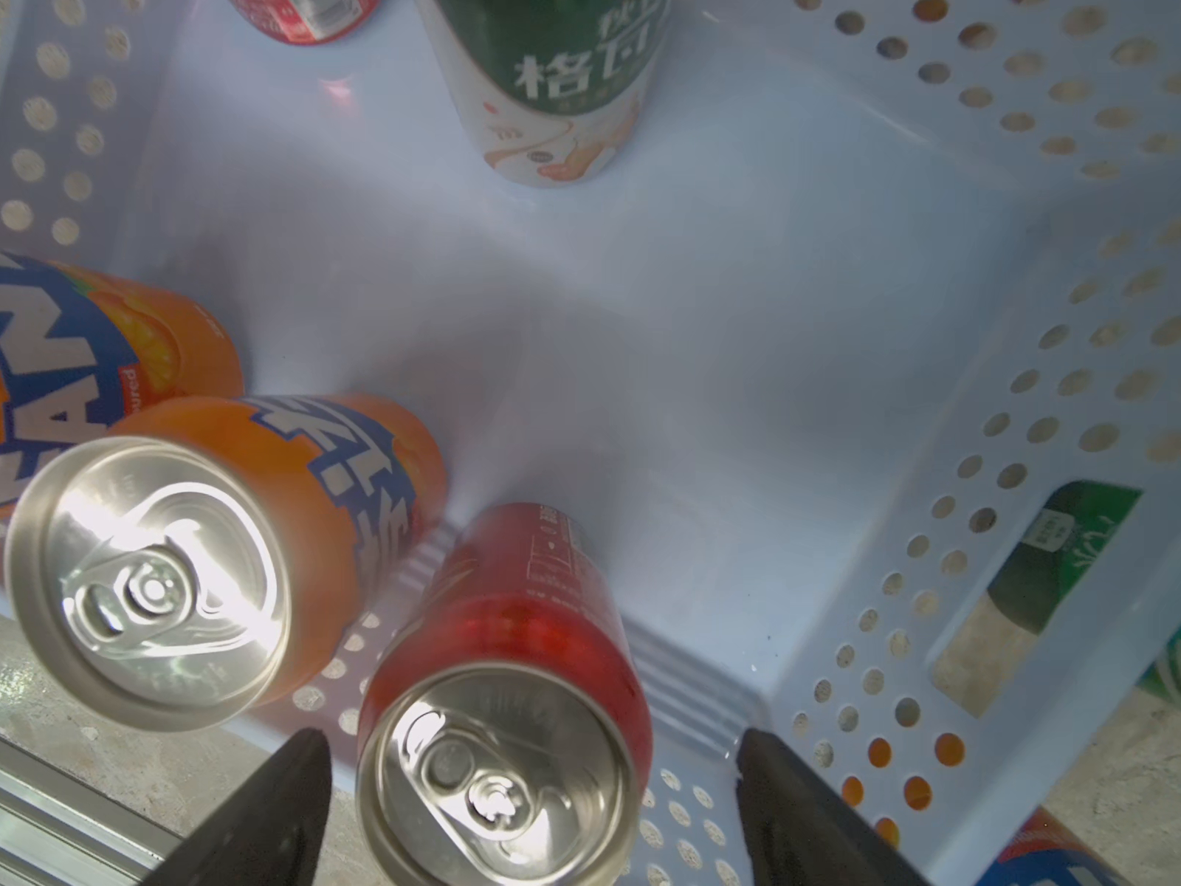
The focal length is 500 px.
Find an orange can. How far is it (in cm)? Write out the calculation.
Pixel: (206, 540)
Endpoints: (173, 399), (291, 691)
Span in the image = sqrt((291 - 173)^2 + (691 - 399)^2) = 315 px
Physical span: about 6.0 cm
Distance = focal length * physical span / span in the image = 500 * 6.0 / 315 = 9.5 cm
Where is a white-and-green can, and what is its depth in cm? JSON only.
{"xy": [546, 66], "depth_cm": 10.4}
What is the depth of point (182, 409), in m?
0.10
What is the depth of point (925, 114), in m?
0.16
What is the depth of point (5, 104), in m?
0.14
